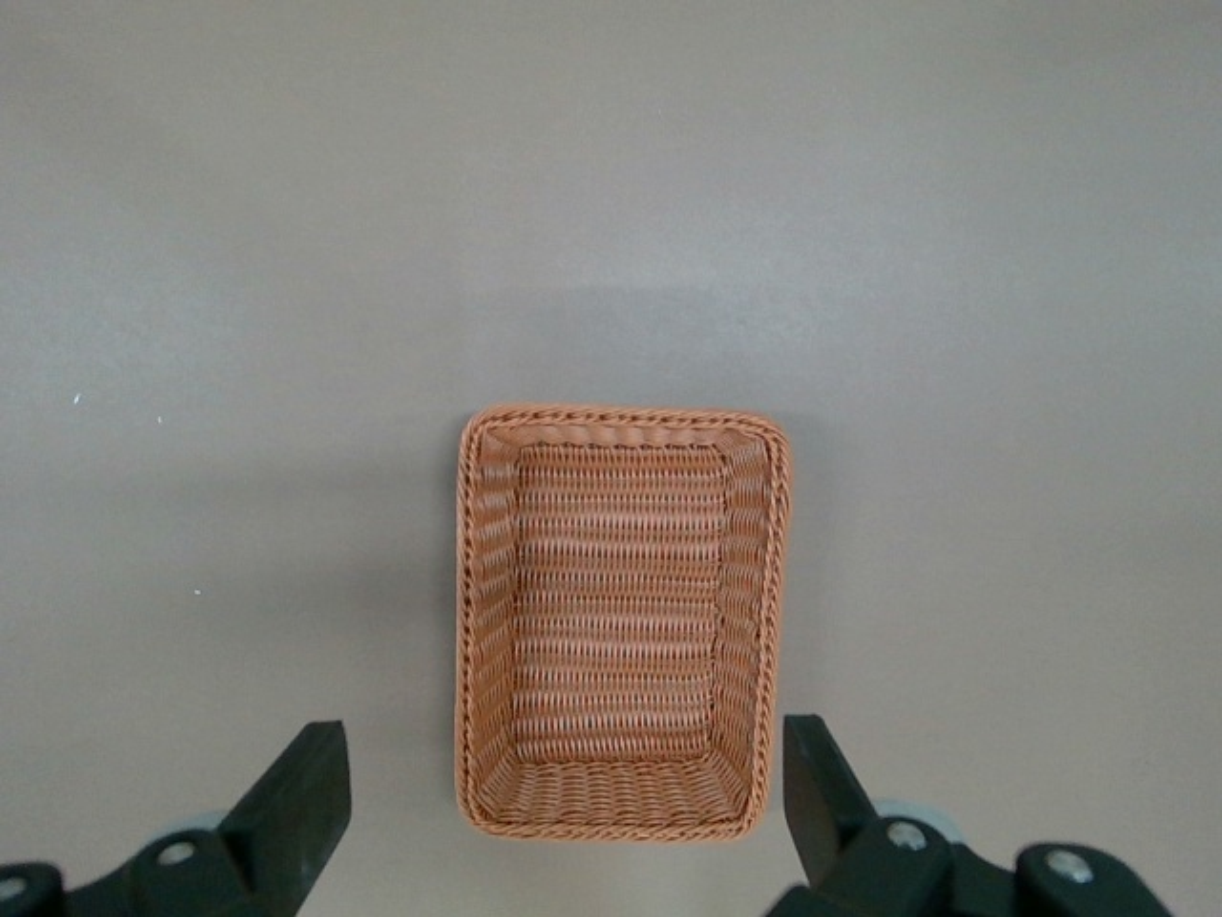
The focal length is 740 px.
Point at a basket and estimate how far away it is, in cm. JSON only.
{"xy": [621, 530], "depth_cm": 60.3}
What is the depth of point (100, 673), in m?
0.61
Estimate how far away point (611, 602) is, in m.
0.61
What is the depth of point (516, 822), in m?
0.58
